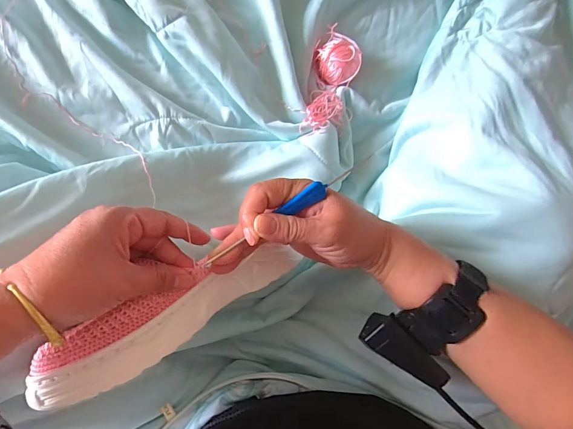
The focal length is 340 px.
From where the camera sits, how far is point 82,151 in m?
0.348

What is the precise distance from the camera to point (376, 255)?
27.9 centimetres

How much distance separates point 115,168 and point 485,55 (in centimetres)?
40.2

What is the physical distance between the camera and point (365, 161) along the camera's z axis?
41.8 cm

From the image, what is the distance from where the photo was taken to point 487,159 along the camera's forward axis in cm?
35.1

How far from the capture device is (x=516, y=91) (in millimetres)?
365

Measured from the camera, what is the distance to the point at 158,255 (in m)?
0.257

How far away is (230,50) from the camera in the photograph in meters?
0.358

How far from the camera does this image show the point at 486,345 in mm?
271

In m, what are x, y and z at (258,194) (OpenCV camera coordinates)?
(-0.022, -0.015, 0.248)

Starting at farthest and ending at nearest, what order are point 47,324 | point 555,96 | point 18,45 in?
point 555,96
point 18,45
point 47,324

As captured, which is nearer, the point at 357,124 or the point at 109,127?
the point at 109,127

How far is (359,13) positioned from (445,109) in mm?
150

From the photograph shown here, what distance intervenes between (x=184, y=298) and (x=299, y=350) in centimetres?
18.1

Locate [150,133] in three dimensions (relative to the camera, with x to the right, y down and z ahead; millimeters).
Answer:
(-151, -89, 365)

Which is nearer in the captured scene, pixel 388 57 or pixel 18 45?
pixel 18 45

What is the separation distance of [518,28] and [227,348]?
47.4 cm

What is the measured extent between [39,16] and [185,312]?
13.82 inches

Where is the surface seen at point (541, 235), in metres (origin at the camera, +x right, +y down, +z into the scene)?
(0.220, 0.018, 0.320)

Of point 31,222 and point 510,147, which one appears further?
point 510,147

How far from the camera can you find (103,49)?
0.344 meters

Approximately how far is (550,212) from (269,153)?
0.267m

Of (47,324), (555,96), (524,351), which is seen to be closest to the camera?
(47,324)
